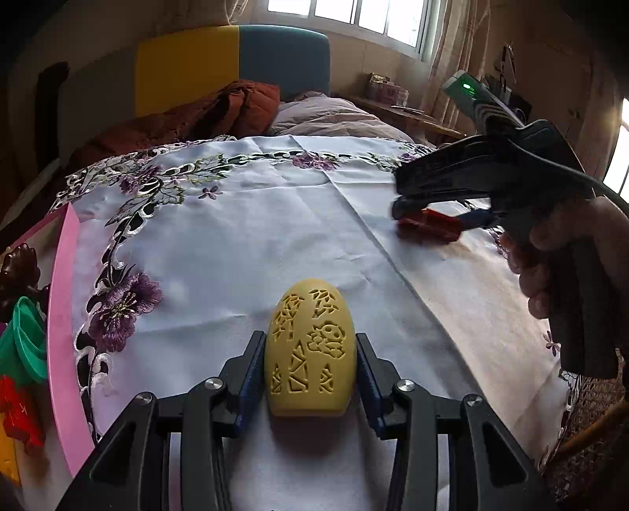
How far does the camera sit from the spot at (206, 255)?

16.1 cm

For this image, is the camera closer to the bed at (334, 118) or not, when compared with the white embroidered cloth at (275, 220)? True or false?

false

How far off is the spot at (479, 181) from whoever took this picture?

11.3 cm

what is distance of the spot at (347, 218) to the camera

21.7 cm

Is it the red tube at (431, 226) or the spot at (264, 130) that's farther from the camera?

the spot at (264, 130)

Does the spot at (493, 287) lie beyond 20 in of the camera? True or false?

false

